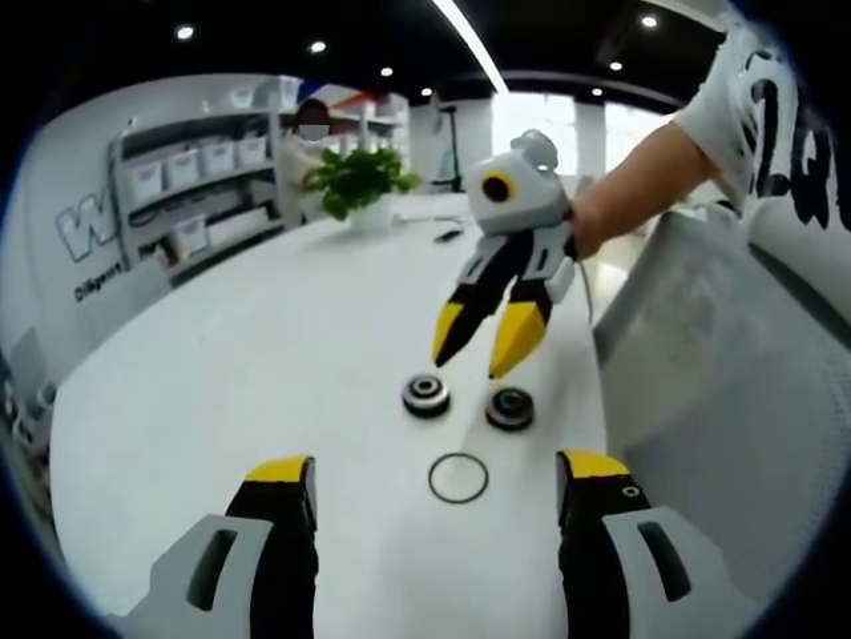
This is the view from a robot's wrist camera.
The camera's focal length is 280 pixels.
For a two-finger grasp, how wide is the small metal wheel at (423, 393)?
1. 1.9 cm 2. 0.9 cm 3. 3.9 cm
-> 3
